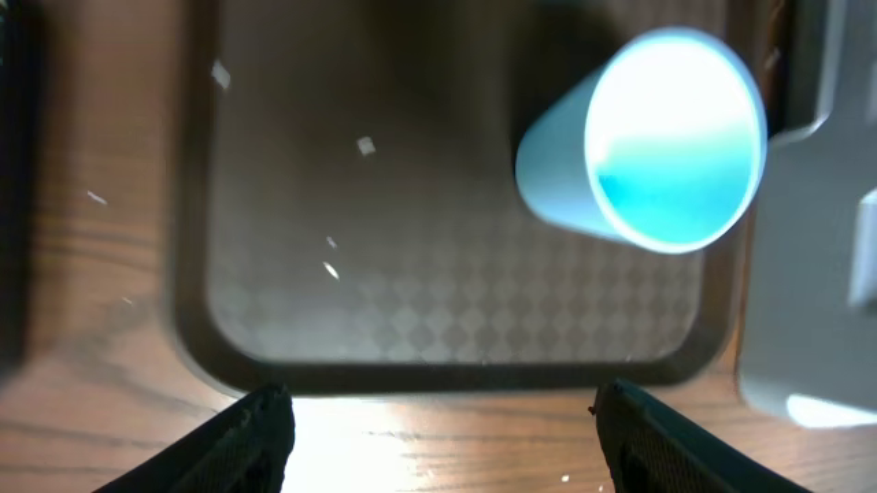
I can touch the light blue cup at (644, 149) with my fingertips by moving 97 millimetres to the right, 21 millimetres up and 140 millimetres forward.
